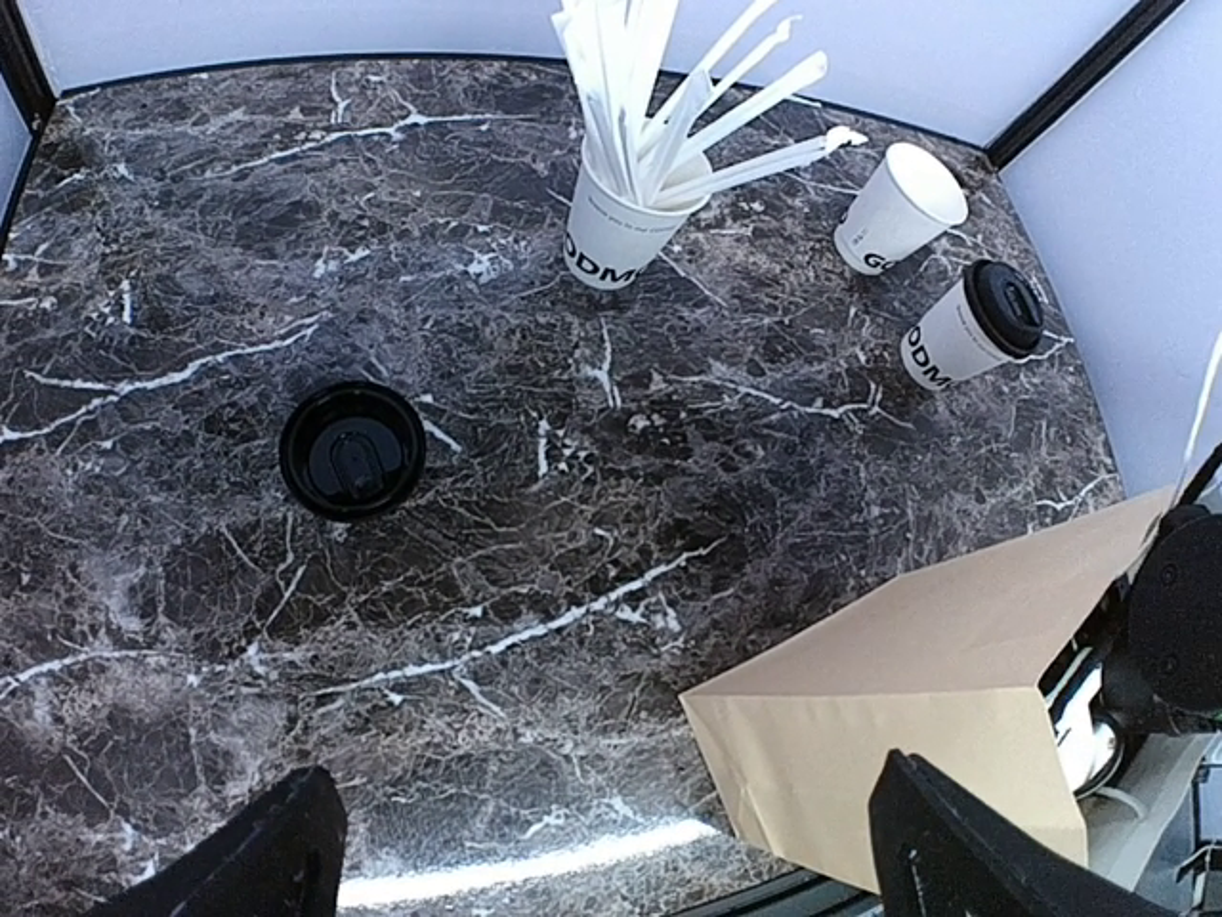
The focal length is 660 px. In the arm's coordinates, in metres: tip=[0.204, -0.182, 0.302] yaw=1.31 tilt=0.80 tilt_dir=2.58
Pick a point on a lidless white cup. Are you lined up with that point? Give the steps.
Lidless white cup: pixel (613, 237)
Spot straight below the gripper: (460, 716)
Gap right in the picture ≈ 0.075 m
Gap up in the picture ≈ 0.292 m
Picture right, in the arm's axes = (cos(yaw), sin(yaw)) = (cos(1.31), sin(1.31)) = (0.258, 0.966)
Picture up, in the arm's axes = (-sin(yaw), cos(yaw)) = (-0.966, 0.258)
Move = gap right × picture right + gap up × picture up = 0.075 × (0.258, 0.966) + 0.292 × (-0.966, 0.258) = (-0.263, 0.148) m
Target = tip + move = (0.204, -0.182) + (-0.263, 0.148) = (-0.059, -0.034) m
Length of the move = √((-0.263)² + 0.148²) = 0.302 m
Lined up (within 0.02 m)? 0.302 ≥ 0.02, so no
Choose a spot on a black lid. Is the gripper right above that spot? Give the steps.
Black lid: pixel (354, 438)
Spot straight below the gripper: (460, 716)
Gap right in the picture ≈ -0.074 m
Gap up in the picture ≈ 0.165 m
Picture right, in the arm's axes = (cos(yaw), sin(yaw)) = (cos(1.31), sin(1.31)) = (0.258, 0.966)
Picture up, in the arm's axes = (-sin(yaw), cos(yaw)) = (-0.966, 0.258)
Move = gap right × picture right + gap up × picture up = -0.074 × (0.258, 0.966) + 0.165 × (-0.966, 0.258) = (-0.178, -0.029) m
Target = tip + move = (0.204, -0.182) + (-0.178, -0.029) = (0.026, -0.211) m
Length of the move = √((-0.178)² + (-0.029)²) = 0.180 m
Lined up (within 0.02 m)? 0.180 ≥ 0.02, so no
